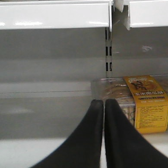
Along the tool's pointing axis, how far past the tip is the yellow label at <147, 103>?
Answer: Approx. 271 mm.
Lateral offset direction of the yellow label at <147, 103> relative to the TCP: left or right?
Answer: Right.
